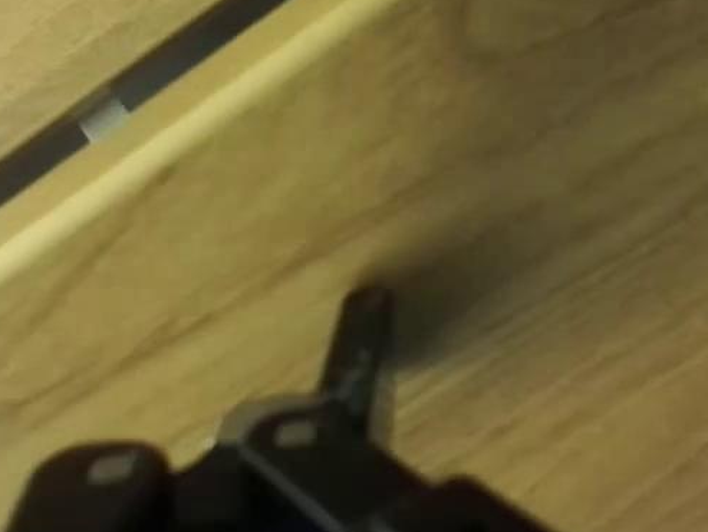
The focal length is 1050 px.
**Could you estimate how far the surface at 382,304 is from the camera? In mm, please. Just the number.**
146

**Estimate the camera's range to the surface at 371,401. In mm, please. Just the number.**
131

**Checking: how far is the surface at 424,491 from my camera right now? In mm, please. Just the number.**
100

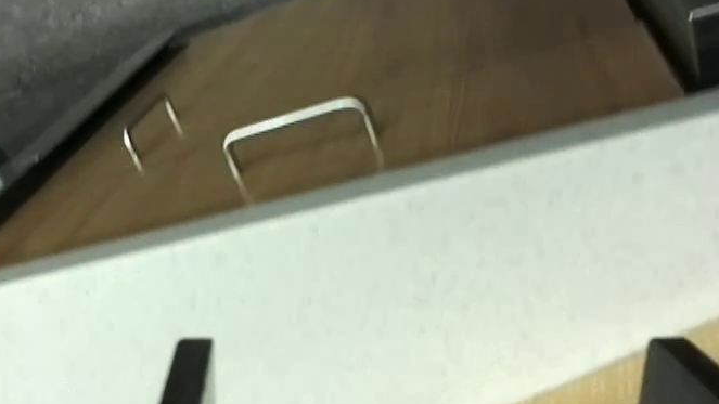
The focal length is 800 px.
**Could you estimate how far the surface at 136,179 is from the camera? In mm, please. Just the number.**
644

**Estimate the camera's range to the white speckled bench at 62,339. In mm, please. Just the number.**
516

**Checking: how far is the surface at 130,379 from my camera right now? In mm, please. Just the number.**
526

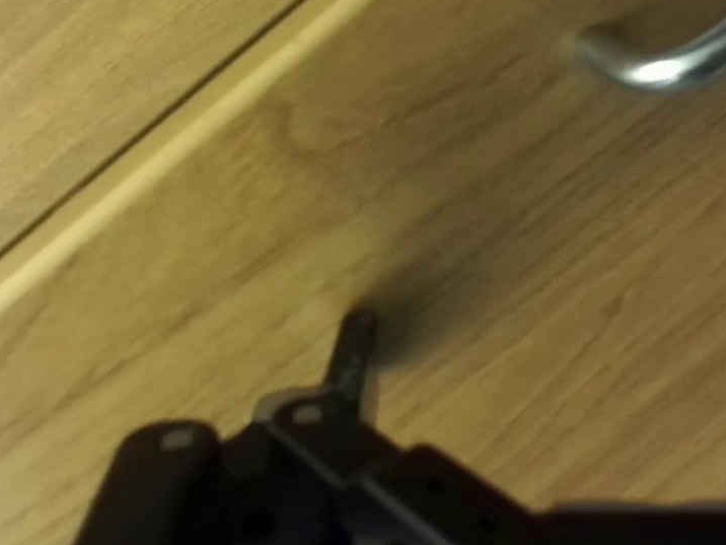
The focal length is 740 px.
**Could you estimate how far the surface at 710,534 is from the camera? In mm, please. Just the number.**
89

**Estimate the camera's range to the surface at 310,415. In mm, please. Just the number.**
116

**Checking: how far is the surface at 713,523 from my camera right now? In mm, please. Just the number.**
91

